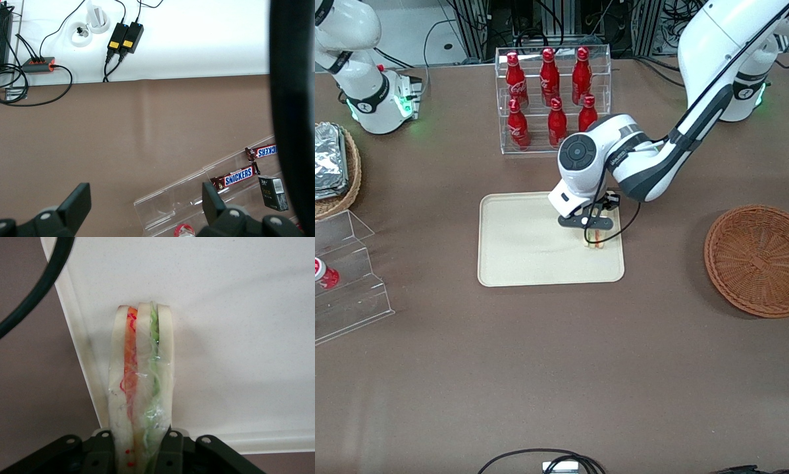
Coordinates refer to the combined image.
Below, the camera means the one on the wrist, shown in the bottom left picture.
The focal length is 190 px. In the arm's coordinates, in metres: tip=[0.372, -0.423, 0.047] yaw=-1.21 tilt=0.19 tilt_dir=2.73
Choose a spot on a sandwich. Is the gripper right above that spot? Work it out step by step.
Sandwich: at (140, 385)
Spot straight below the gripper: (152, 394)
Gap right in the picture ≈ 0.007 m (measured parallel to the ground, though from here the point appears left of the landing spot)
Gap up in the picture ≈ 0.050 m
Picture right, in the arm's axes = (cos(yaw), sin(yaw)) = (cos(-1.21), sin(-1.21)) = (0.353, -0.936)
Picture up, in the arm's axes = (-sin(yaw), cos(yaw)) = (0.936, 0.353)
Move = gap right × picture right + gap up × picture up = 0.007 × (0.353, -0.936) + 0.050 × (0.936, 0.353) = (0.049, 0.011) m
New position = tip + move = (0.372, -0.423) + (0.049, 0.011) = (0.421, -0.412) m
Distance to move = √(0.049² + 0.011²) = 0.050 m
Lined up (within 0.02 m)? 0.050 ≥ 0.02, so no
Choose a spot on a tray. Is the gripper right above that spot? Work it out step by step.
Tray: at (236, 336)
Spot straight below the gripper: (152, 394)
Gap right in the picture ≈ 0.080 m
Gap up in the picture ≈ 0.065 m
Picture right, in the arm's axes = (cos(yaw), sin(yaw)) = (cos(-1.21), sin(-1.21)) = (0.353, -0.936)
Picture up, in the arm's axes = (-sin(yaw), cos(yaw)) = (0.936, 0.353)
Move = gap right × picture right + gap up × picture up = 0.080 × (0.353, -0.936) + 0.065 × (0.936, 0.353) = (0.089, -0.052) m
New position = tip + move = (0.372, -0.423) + (0.089, -0.052) = (0.461, -0.475) m
Distance to move = √(0.089² + (-0.052)²) = 0.103 m
Lined up (within 0.02 m)? 0.103 ≥ 0.02, so no
